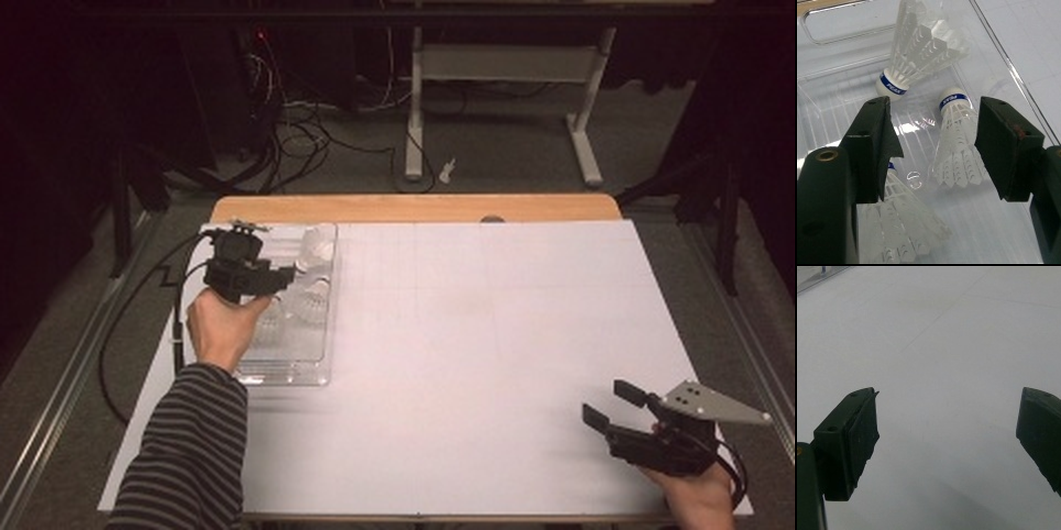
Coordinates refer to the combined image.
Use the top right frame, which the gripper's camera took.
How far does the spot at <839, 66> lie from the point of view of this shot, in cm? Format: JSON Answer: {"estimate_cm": 22.8}
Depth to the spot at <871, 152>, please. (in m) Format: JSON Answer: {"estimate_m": 0.081}
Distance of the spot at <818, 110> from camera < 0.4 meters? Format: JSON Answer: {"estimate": true}
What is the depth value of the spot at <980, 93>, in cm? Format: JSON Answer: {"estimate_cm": 23.3}
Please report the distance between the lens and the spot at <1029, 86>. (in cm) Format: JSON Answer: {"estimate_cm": 24.2}
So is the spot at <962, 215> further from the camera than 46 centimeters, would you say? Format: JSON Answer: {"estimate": false}
